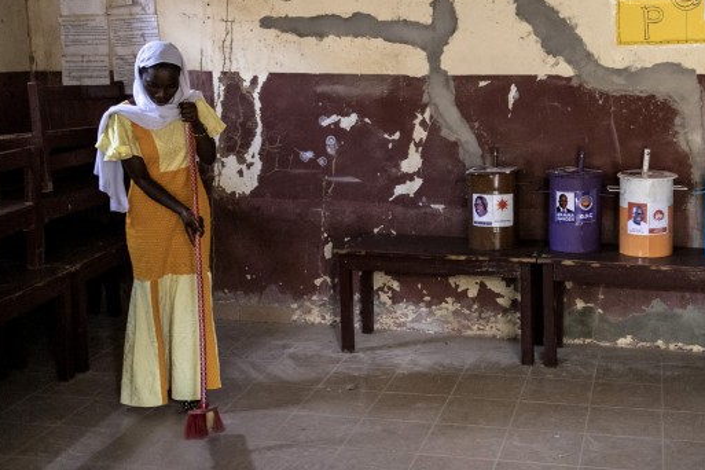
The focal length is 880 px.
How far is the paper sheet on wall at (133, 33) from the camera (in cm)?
524.2
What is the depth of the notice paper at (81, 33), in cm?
530.9
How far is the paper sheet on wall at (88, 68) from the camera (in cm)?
533.6
